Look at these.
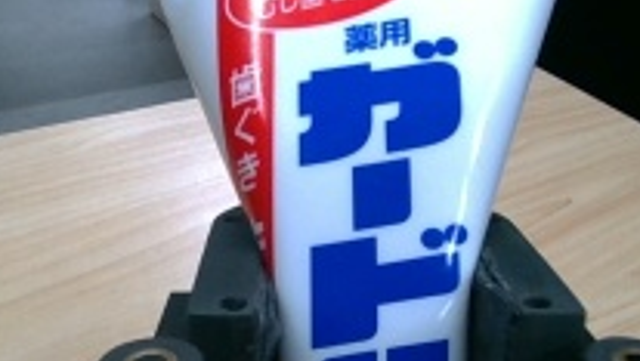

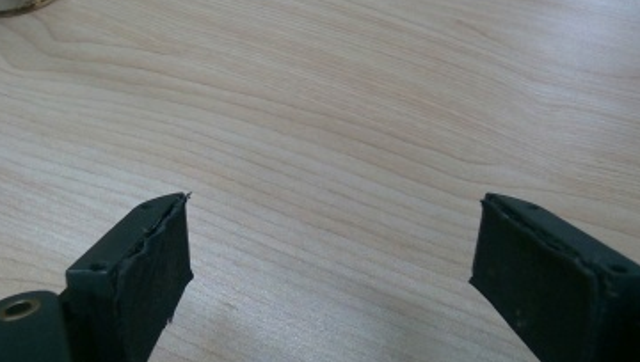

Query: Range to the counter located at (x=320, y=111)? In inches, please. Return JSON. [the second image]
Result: {"value_in": 7.0}
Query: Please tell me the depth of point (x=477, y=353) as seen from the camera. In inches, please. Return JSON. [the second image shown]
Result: {"value_in": 4.9}
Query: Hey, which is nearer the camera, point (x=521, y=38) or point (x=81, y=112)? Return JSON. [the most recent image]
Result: {"value": "point (x=81, y=112)"}
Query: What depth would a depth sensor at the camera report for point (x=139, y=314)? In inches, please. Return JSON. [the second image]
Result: {"value_in": 2.7}
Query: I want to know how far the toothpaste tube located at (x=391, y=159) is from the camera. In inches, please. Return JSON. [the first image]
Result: {"value_in": 3.3}
